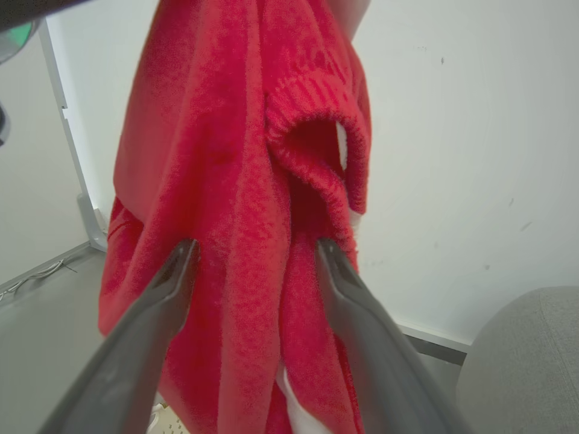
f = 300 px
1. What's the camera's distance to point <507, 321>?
about 0.40 m
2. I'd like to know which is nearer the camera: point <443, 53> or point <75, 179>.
point <443, 53>
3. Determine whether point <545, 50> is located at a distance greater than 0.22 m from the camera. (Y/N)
Y
